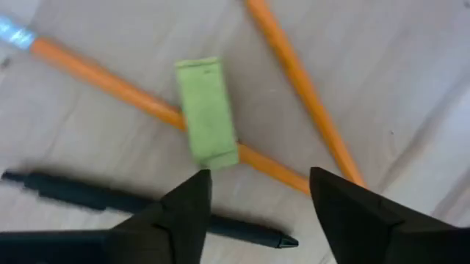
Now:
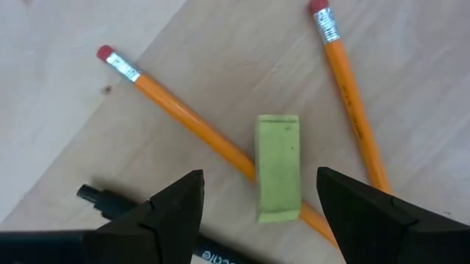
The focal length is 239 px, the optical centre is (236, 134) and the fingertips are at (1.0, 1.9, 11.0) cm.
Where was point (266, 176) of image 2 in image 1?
[196, 123]
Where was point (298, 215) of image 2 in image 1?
[238, 158]
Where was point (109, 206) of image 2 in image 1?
[44, 185]
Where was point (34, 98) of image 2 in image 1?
out of view
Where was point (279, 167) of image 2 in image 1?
[207, 111]
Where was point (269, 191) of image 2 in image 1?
[200, 137]
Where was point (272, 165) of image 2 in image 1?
[200, 110]
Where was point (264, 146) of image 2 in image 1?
[187, 92]
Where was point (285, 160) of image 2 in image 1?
[213, 103]
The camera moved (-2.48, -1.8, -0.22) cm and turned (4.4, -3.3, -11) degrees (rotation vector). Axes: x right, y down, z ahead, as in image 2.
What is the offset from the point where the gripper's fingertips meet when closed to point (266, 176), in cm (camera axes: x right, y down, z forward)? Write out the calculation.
In image 1: (196, 123)
Lens distortion: small
With the camera's turn undone = (196, 123) rotated by (-4.4, 3.3, 11) degrees = (211, 135)
Parallax in x = 211 - 266 = -55 px
Pixels from centre = 211 - 236 = -25 px
Depth = (focal length · move right - pixels from centre · move ahead) / parallax = (239 · (-2.48) - (-25) · (-0.22)) / (-55) = (-592.72 - 5.5) / (-55) = -598.22 / (-55) = 10.9 cm
Right of the camera = (x - centre x) · depth / focal length = (266 - 236) · 10.9 / 239 = 1.4 cm
Down from the camera = (y - centre y) · depth / focal length = (176 - 134) · 10.9 / 239 = 1.9 cm
From the fingertips = (right, down, depth) - fingertips = (1.4, 1.9, 10.9) - (1.0, 1.9, 11.0) = (0.4, 0.0, -0.1) cm
Between the fingers? yes
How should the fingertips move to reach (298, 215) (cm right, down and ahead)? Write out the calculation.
In image 1: (238, 158)
Lens distortion: small
With the camera's turn undone = (238, 158) rotated by (-4.4, 3.3, 11) degrees = (245, 178)
Parallax in x = 245 - 298 = -53 px
Pixels from centre = 245 - 236 = 9 px
Depth = (focal length · move right - pixels from centre · move ahead) / parallax = (239 · (-2.48) - 9 · (-0.22)) / (-53) = (-592.72 - (-1.98)) / (-53) = -590.74 / (-53) = 11.1 cm
Right of the camera = (x - centre x) · depth / focal length = (298 - 236) · 11.1 / 239 = 2.9 cm
Down from the camera = (y - centre y) · depth / focal length = (215 - 134) · 11.1 / 239 = 3.8 cm
From the fingertips = (right, down, depth) - fingertips = (2.9, 3.8, 11.1) - (1.0, 1.9, 11.0) = (1.9, 1.9, 0.1) cm
Between the fingers? no
